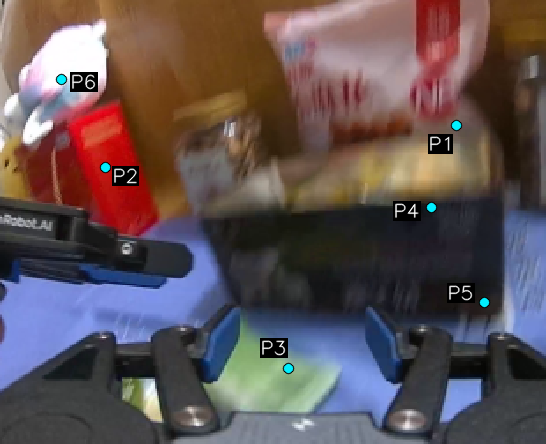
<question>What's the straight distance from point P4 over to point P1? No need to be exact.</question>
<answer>~5 inches</answer>
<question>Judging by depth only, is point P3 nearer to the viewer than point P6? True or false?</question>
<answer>true</answer>
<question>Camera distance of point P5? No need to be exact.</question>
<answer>~7 inches</answer>
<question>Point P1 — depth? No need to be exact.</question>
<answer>~10 inches</answer>
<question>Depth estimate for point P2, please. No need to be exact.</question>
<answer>~18 inches</answer>
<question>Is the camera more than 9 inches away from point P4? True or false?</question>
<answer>false</answer>
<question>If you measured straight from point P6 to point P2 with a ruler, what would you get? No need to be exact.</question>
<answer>~5 inches</answer>
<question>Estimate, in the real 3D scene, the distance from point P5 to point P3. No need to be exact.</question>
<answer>~5 inches</answer>
